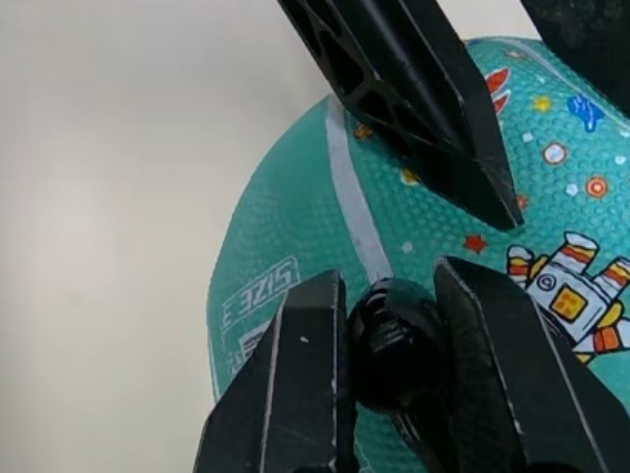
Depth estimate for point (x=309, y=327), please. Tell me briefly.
Estimated at 3 inches.
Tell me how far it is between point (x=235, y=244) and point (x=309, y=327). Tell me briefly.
Close to 3 inches.
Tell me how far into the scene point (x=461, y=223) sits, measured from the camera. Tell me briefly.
The camera is 5 inches from point (x=461, y=223).
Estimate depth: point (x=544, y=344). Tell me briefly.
Roughly 3 inches from the viewpoint.
